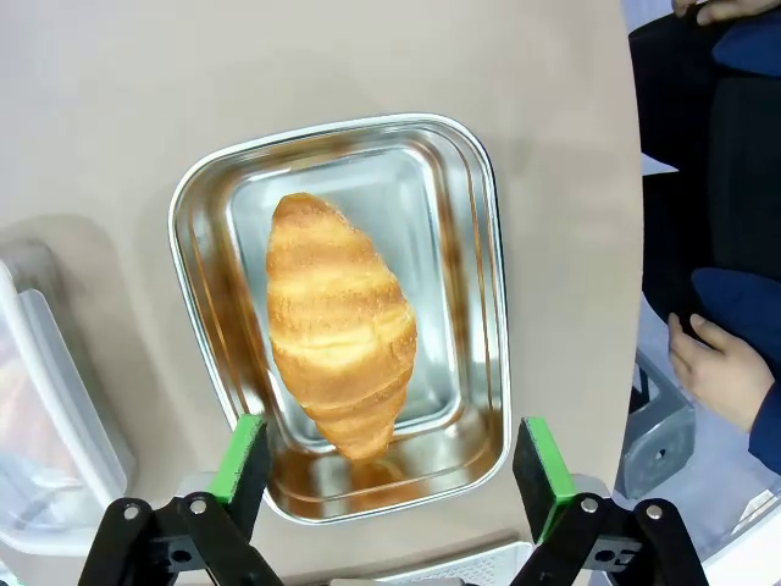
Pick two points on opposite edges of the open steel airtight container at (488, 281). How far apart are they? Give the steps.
Physical size: about 12.8 cm
Edges: (199, 345), (505, 294)
Apparent size = sqrt((505 - 199)^2 + (345 - 294)^2) = 310 px
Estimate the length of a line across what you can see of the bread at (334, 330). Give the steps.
Physical size: about 6.8 cm
Edges: (269, 330), (416, 330)
Apparent size = 416 - 269 = 147 px
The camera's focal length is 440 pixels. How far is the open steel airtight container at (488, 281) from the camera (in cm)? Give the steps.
Distance = focal length * physical size / apparent size = 440 * 12.8 / 310 = 18.2 cm
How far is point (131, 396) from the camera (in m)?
0.228
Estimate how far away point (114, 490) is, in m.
0.187
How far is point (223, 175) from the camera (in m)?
0.173
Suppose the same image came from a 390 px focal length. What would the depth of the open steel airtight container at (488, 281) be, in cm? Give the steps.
Distance = focal length * physical size / apparent size = 390 * 12.8 / 310 = 16.1 cm
